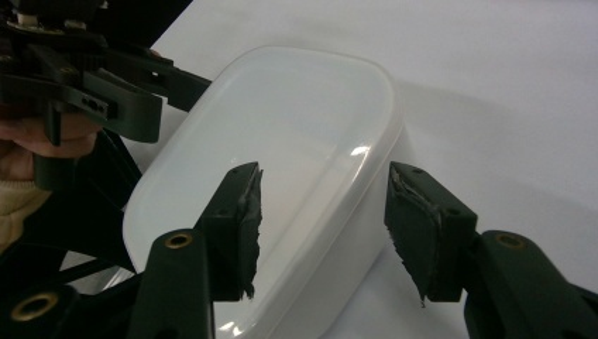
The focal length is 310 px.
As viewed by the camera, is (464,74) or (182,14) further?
(182,14)

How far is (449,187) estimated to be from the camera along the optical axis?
15.2 cm

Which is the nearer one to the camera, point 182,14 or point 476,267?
point 476,267

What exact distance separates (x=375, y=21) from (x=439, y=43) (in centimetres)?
5.7

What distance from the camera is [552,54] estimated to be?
0.502ft

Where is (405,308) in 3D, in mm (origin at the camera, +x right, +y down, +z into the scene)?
(50, 63, 140)

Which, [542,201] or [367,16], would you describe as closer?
[542,201]

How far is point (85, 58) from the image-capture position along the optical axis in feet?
0.600

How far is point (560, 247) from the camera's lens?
12.1cm

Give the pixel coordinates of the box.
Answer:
[296,134]

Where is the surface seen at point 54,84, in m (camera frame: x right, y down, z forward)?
(-0.113, -0.040, 0.140)

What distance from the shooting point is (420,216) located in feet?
0.254

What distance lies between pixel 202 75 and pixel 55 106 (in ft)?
0.616

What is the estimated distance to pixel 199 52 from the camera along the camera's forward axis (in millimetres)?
348

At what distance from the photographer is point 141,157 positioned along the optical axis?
0.313m

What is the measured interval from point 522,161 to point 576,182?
2.0 centimetres

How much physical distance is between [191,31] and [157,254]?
388mm

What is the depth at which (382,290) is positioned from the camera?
148 millimetres
